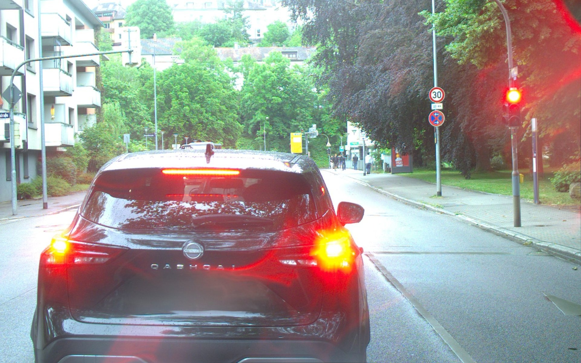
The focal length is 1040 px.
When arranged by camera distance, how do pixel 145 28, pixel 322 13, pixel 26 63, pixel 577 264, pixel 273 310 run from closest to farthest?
pixel 273 310 → pixel 577 264 → pixel 145 28 → pixel 26 63 → pixel 322 13

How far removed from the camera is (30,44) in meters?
47.5

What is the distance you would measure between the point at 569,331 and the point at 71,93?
49315 mm

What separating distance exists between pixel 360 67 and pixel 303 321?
5338 cm

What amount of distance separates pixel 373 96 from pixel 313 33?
10.9 metres

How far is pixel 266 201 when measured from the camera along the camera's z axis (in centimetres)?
513

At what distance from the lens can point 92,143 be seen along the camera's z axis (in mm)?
65513

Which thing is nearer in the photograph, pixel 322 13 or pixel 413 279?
pixel 413 279

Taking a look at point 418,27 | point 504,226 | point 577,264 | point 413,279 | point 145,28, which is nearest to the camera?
point 413,279

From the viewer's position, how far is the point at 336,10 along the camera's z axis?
62.4 m

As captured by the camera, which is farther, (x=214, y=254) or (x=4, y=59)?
(x=4, y=59)

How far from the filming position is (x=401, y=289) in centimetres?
1280

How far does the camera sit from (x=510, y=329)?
32.1 feet

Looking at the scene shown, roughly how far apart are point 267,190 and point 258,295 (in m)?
0.52

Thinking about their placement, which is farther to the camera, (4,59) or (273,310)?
(4,59)

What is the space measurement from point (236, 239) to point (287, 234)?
0.29 meters

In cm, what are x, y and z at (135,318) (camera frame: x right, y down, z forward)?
(-78, 69, 521)

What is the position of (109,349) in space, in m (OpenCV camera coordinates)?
(-0.89, 0.82, 5.08)

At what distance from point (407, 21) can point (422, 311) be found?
48016 mm

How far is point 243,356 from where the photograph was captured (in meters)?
5.08

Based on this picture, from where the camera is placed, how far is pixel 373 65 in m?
58.6

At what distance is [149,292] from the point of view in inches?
201

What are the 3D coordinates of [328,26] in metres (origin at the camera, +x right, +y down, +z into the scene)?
(2.37, -9.62, 64.63)
